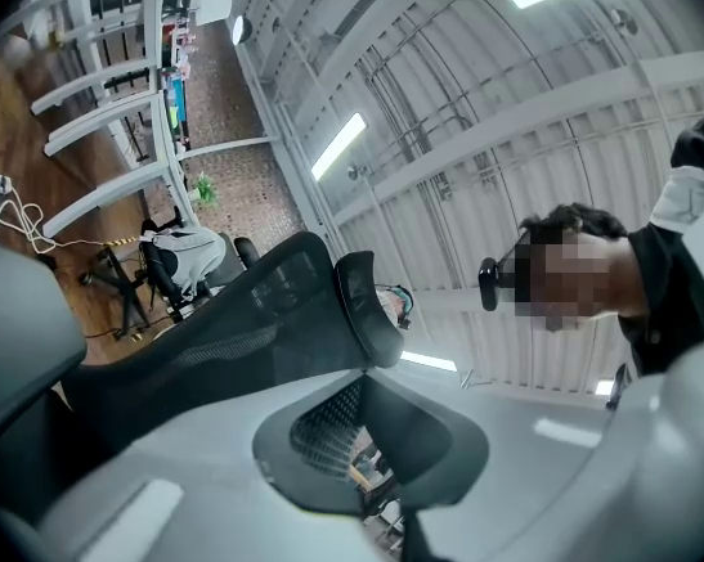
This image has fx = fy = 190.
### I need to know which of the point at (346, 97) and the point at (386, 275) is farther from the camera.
The point at (386, 275)

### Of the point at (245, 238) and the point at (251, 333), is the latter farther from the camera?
No

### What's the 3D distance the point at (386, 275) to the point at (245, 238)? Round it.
2.1 m

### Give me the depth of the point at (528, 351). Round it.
1.8 m

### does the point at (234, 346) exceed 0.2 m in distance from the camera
Yes

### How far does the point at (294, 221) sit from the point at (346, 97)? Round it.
2.0 m

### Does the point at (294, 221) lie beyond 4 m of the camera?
No

